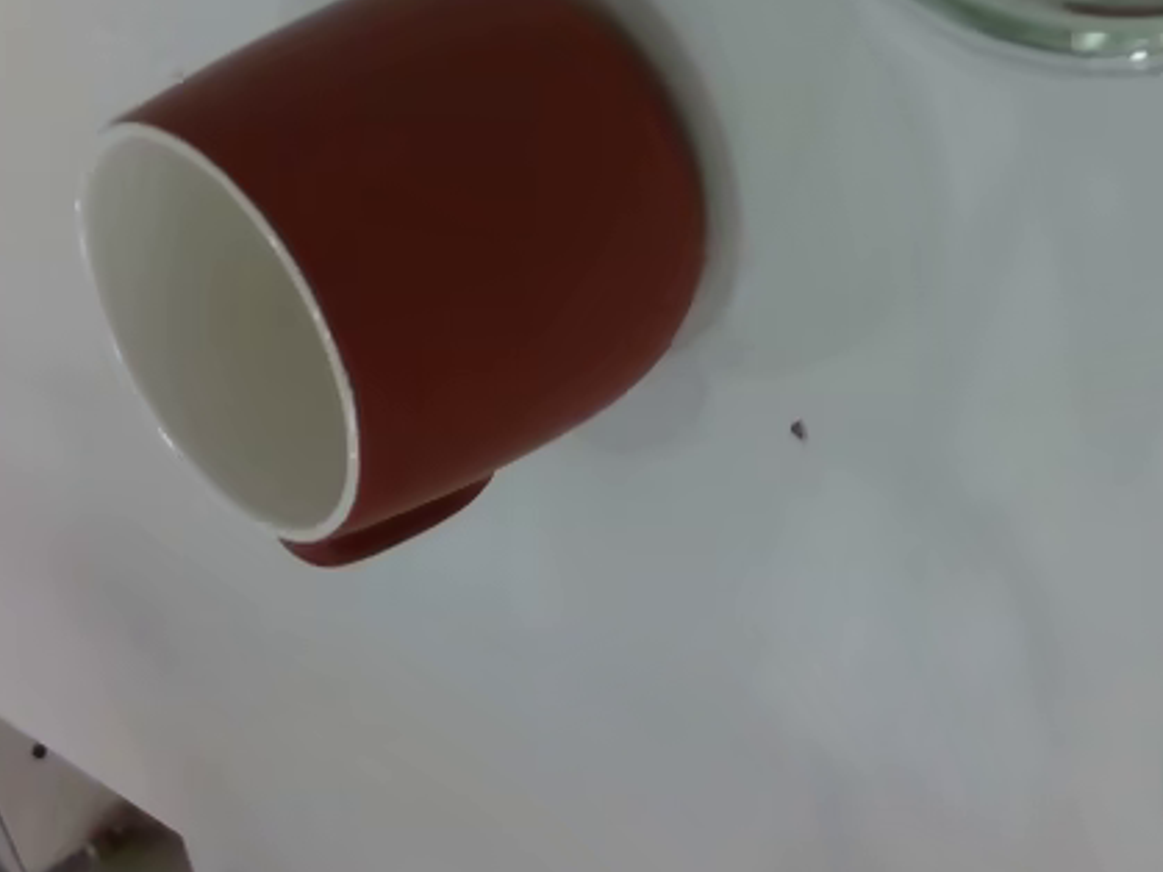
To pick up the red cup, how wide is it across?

11.4 centimeters.

